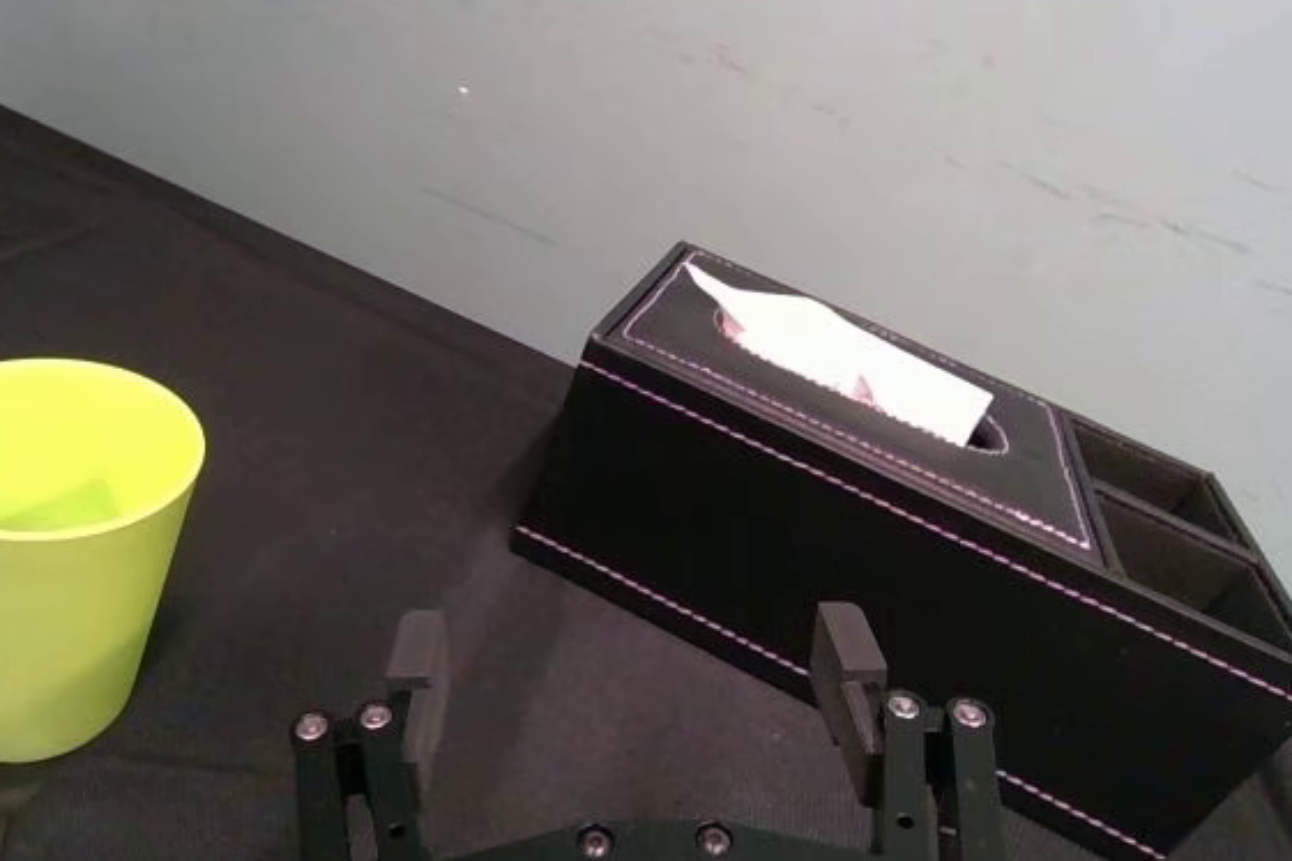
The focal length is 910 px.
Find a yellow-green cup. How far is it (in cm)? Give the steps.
Location: (35, 475)
Edges: (13, 359), (107, 723)
Apparent span = √((107 − 13)² + (723 − 359)²) = 376 px
Real span ≈ 9.3 cm
Depth = focal length × real span / apparent span = 910 × 9.3 / 376 = 22.5 cm
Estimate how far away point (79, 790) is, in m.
0.216
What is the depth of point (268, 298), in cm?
43.7
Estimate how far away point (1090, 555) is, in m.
0.272
